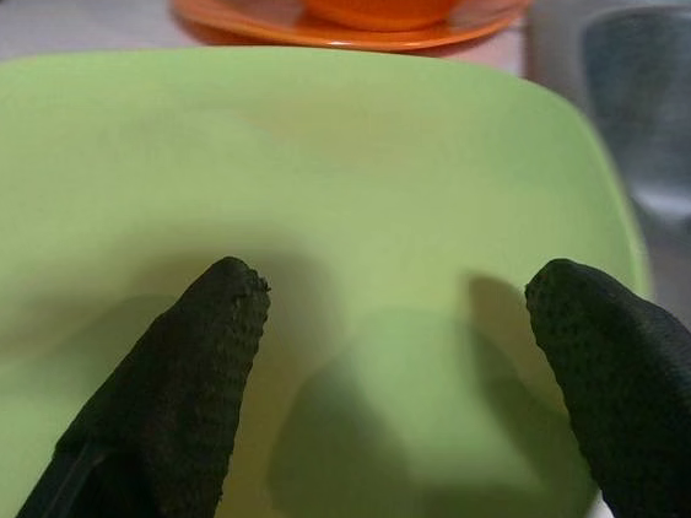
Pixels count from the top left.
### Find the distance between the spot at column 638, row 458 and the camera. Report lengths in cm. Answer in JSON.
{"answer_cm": 6.5}

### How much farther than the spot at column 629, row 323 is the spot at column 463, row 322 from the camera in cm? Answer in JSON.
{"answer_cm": 4.4}

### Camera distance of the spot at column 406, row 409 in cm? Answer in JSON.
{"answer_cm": 10.0}

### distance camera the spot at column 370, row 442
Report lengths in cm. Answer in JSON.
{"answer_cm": 9.5}

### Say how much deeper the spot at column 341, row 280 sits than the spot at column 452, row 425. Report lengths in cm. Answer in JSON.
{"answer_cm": 2.7}

